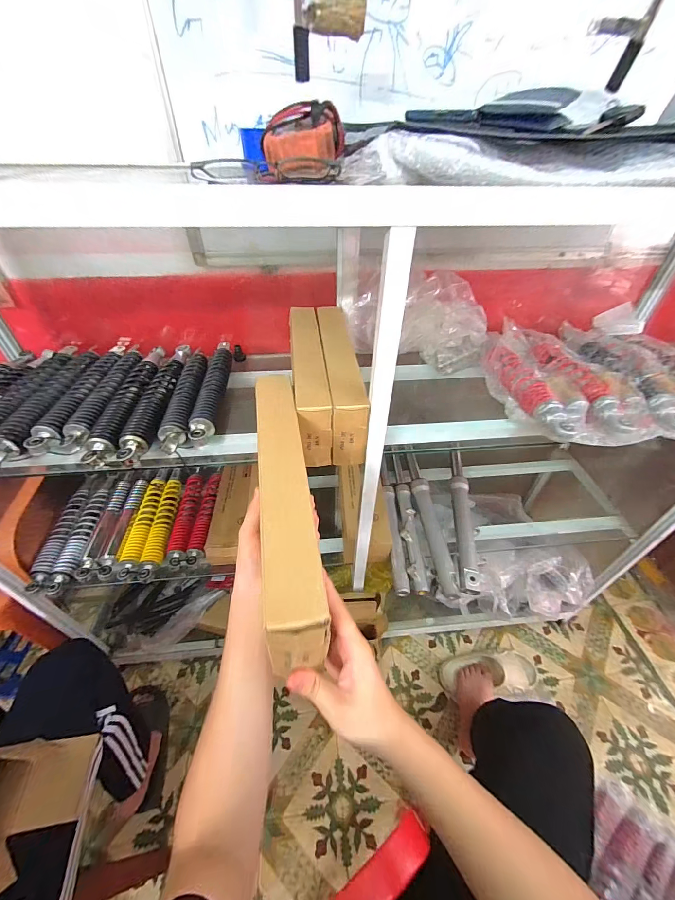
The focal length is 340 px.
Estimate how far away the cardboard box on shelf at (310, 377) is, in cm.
63.0
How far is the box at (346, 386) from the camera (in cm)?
64.1
